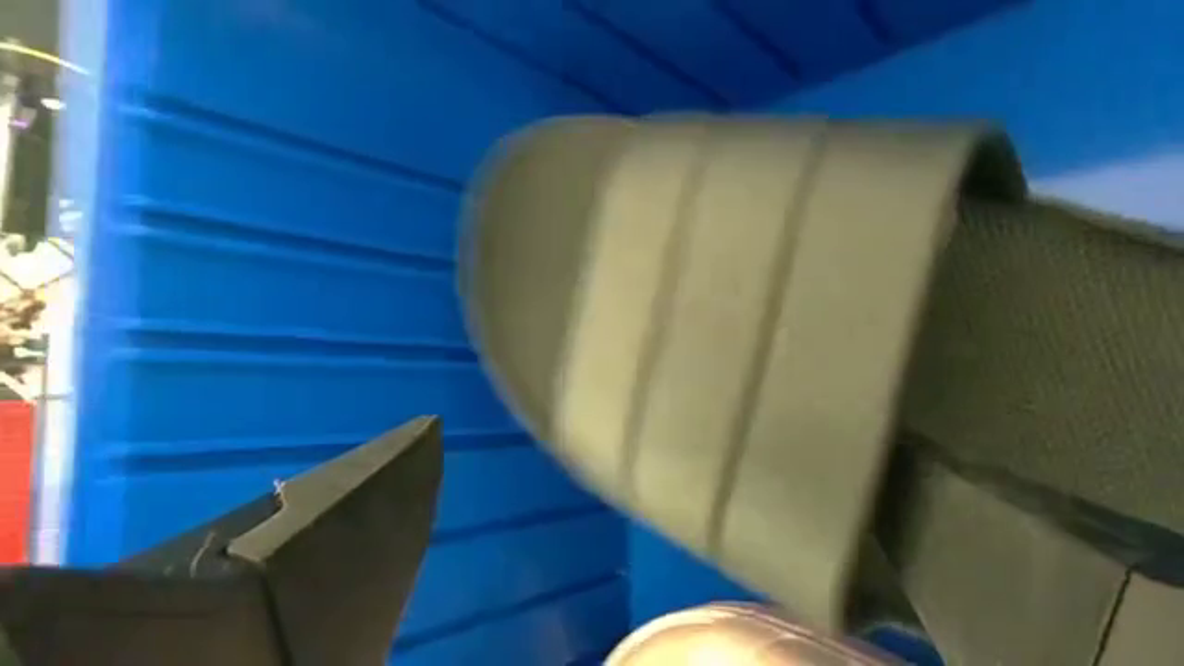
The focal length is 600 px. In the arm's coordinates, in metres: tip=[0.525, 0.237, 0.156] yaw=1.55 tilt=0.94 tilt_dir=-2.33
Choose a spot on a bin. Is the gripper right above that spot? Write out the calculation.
Bin: at (289, 126)
Going straight down, the gripper lands at: (663, 443)
Offset right in the picture: about -0.106 m
Offset up in the picture: about 0.096 m
Picture right, in the arm's axes = (cos(yaw), sin(yaw)) = (cos(1.55), sin(1.55)) = (0.021, 1.000)
Picture up, in the arm's axes = (-sin(yaw), cos(yaw)) = (-1.000, 0.021)
Move = offset right * picture right + offset up * picture up = -0.106 * (0.021, 1.000) + 0.096 * (-1.000, 0.021) = (-0.098, -0.104) m
Goal = tip + move = (0.525, 0.237) + (-0.098, -0.104) = (0.427, 0.133) m
Distance to move = sqrt((-0.098)^2 + (-0.104)^2) = 0.143 m
Lined up (within 0.02 m)? 0.143 >= 0.02, so no
